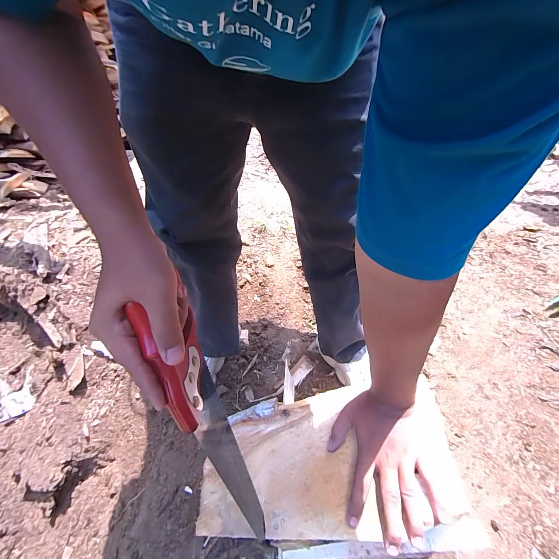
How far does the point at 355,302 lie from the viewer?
60.8cm

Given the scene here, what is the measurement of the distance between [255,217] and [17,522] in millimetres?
1109

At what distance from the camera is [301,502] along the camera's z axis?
0.383 metres

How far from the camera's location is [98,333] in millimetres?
221

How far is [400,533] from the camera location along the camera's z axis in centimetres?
33.2

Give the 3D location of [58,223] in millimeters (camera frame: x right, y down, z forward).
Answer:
(-850, -217, 1039)

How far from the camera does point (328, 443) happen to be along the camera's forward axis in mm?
417

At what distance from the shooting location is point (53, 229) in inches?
39.85

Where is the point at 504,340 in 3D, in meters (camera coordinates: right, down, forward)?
(0.607, 0.165, 0.729)

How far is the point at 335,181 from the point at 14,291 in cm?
111.8

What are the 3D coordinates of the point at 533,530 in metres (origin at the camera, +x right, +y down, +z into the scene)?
(0.497, 0.490, 0.528)

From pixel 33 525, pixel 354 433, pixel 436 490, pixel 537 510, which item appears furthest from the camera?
pixel 33 525

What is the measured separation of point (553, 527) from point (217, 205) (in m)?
0.905

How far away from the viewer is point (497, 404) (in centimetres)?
66.3

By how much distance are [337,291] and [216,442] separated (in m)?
0.503

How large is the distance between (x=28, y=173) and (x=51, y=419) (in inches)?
45.32

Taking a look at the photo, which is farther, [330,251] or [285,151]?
[330,251]

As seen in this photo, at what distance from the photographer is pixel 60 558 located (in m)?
0.712

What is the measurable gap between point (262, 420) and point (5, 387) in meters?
0.931

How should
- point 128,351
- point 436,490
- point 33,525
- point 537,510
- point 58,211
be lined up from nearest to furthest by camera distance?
point 128,351 → point 436,490 → point 537,510 → point 33,525 → point 58,211

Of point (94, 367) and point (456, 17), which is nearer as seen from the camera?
point (456, 17)

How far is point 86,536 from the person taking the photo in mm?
704

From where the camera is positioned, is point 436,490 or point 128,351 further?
point 436,490
